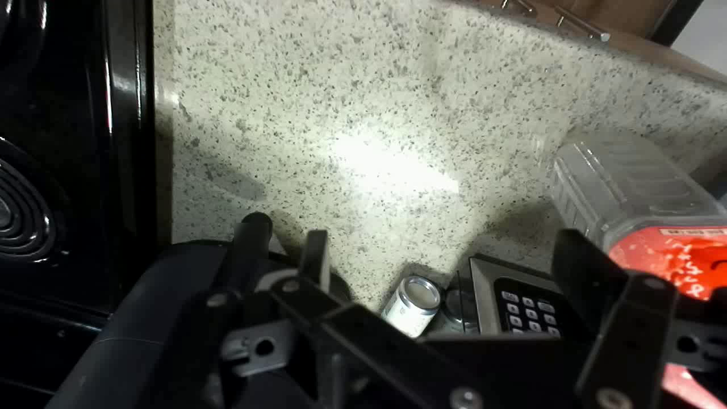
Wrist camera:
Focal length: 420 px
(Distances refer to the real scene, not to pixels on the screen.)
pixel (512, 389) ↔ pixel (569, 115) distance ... 37.0 cm
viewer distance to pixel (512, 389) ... 8.2 cm
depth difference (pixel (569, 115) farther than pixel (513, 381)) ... 30.7 cm
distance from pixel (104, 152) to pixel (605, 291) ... 45.7 cm
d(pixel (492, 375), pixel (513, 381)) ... 0.4 cm
